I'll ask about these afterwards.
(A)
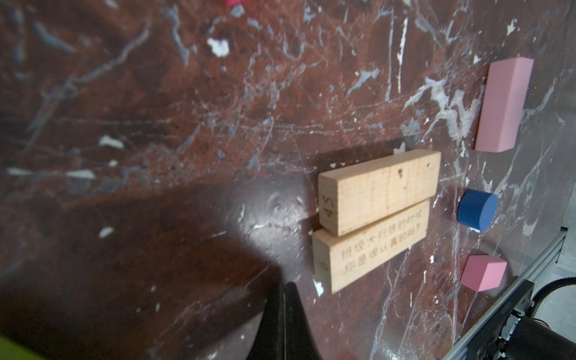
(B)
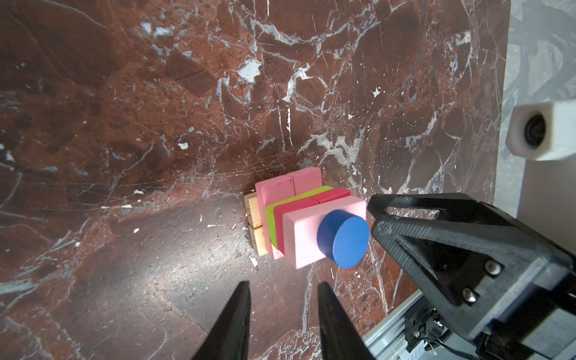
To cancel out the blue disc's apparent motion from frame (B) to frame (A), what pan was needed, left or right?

right

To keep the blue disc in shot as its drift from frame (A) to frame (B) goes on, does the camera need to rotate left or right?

left

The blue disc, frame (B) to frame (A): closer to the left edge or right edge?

right edge

